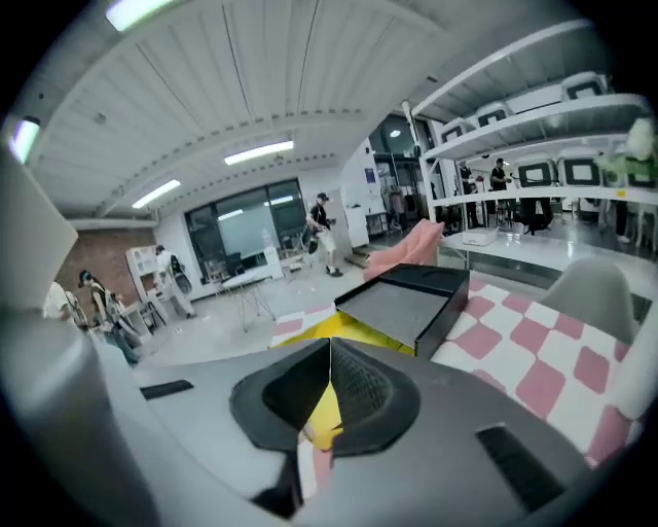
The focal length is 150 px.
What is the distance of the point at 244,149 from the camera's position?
2492 mm

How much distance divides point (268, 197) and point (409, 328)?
15.852ft

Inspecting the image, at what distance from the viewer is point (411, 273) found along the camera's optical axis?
1.217 feet

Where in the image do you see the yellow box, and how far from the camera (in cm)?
(344, 330), 33.3 cm

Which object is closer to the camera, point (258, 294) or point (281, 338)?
point (281, 338)

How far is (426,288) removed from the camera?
294 millimetres

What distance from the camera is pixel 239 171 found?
3.304 m

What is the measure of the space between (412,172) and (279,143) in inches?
189.41

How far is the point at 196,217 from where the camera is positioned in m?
3.764

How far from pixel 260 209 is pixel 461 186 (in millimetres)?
4590

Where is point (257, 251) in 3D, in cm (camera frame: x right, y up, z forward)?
(-222.5, 32.3, 438.1)

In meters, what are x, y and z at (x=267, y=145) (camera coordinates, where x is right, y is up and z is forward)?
(-1.064, 1.941, 2.115)

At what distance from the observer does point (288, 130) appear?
2.327 metres

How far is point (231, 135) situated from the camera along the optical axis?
1.776m

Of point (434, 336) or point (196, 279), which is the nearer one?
point (434, 336)

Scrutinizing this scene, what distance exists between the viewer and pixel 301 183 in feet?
13.544

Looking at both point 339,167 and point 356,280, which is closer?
point 356,280

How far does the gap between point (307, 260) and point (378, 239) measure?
2.283 meters
